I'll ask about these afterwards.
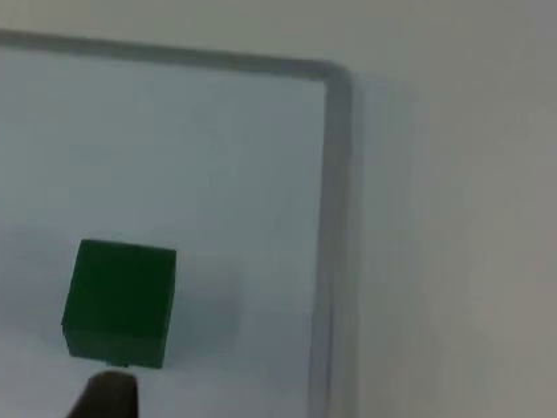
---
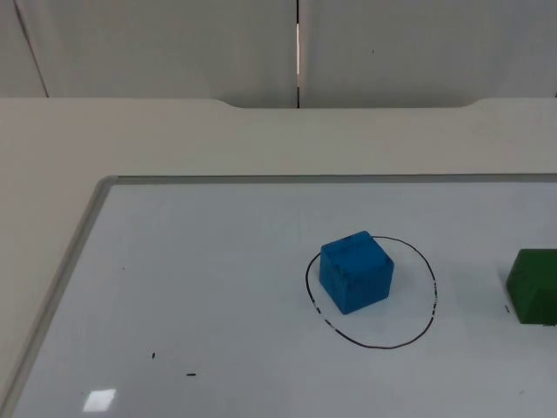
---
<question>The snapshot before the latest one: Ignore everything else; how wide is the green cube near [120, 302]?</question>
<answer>~1.9 inches.</answer>
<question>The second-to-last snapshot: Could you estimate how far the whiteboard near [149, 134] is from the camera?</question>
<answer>~19.5 inches.</answer>
